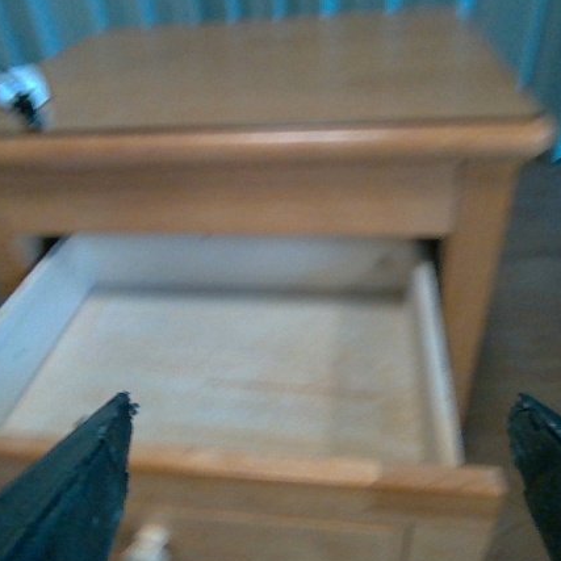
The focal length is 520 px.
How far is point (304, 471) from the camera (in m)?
0.25
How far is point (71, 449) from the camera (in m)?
0.08
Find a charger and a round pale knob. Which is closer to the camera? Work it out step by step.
Charger: pixel (15, 89), depth ~ 40.9 cm
Round pale knob: pixel (147, 548), depth ~ 29.3 cm
Depths: 29.3 < 40.9
Answer: round pale knob
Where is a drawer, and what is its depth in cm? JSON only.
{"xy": [241, 361], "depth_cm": 45.9}
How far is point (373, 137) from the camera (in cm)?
35.4
